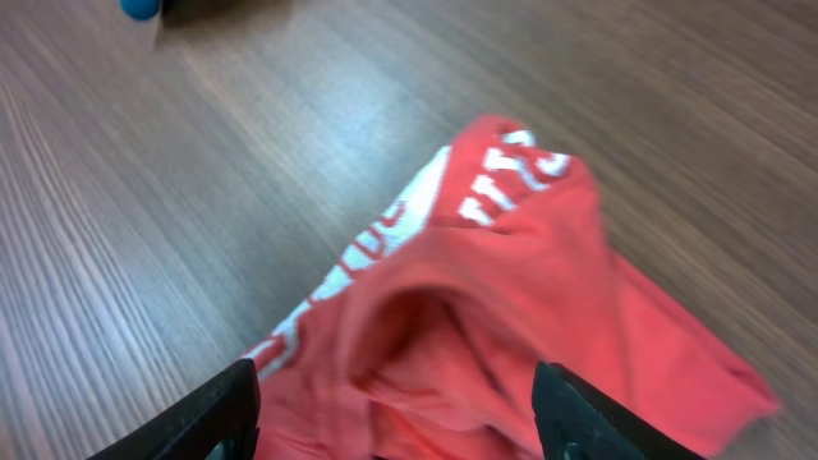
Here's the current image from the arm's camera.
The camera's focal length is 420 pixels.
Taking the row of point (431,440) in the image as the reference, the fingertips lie above it.
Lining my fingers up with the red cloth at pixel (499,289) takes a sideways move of 36 millimetres to the right.
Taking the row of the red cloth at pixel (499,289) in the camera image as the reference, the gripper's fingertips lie below it.
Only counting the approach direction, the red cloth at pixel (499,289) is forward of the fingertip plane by 64 millimetres.
